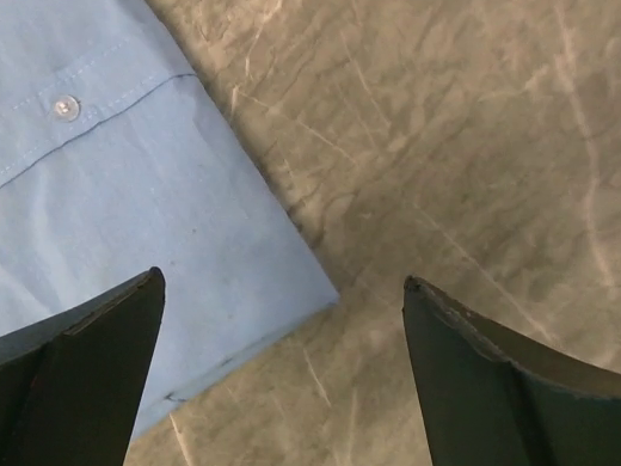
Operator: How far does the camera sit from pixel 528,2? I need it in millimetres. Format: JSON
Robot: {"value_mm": 211}
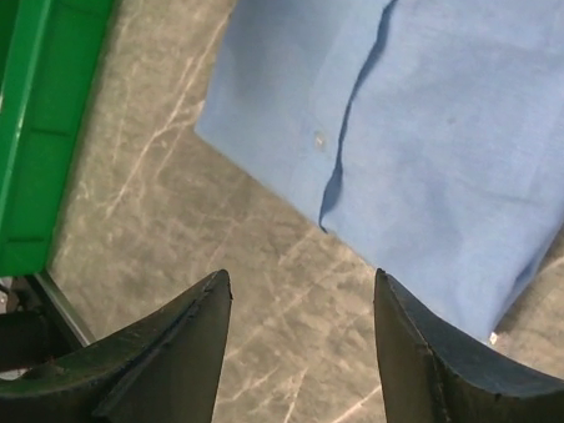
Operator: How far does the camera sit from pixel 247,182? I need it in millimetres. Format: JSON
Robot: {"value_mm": 366}
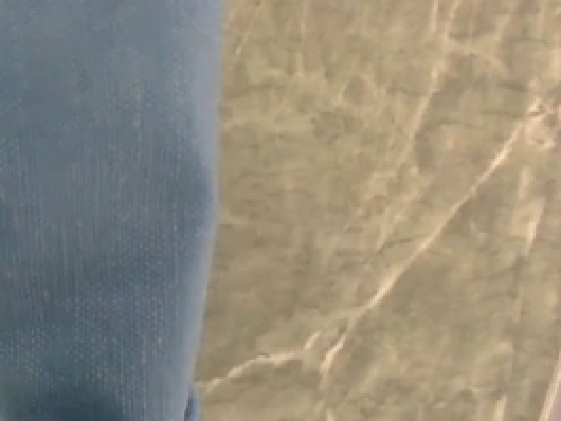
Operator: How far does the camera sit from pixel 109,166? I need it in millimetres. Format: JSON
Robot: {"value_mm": 73}
